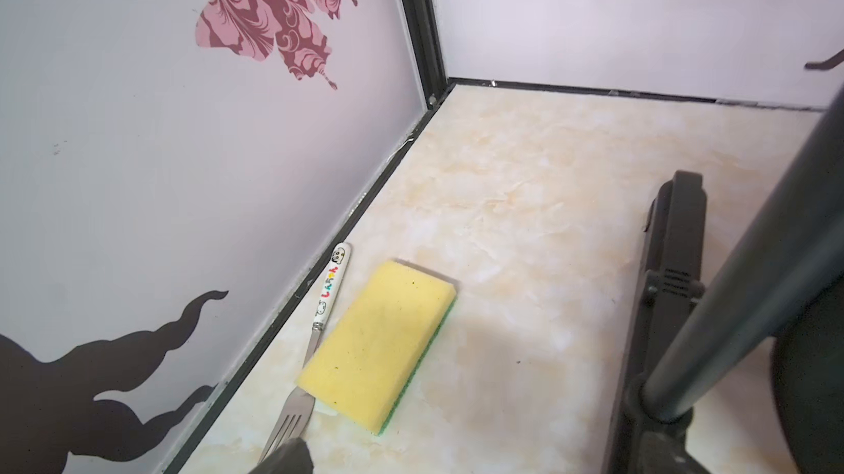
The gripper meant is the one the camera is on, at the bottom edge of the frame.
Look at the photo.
* **the fork at (294, 423) lateral offset from jaws:** Left: 13 centimeters
* **the yellow sponge at (380, 344) left-right relation to gripper:** Left
* **the fork at (294, 423) forward distance from tips along the gripper's axis:** 11 centimeters
* **the yellow sponge at (380, 344) camera range:** 26 centimeters
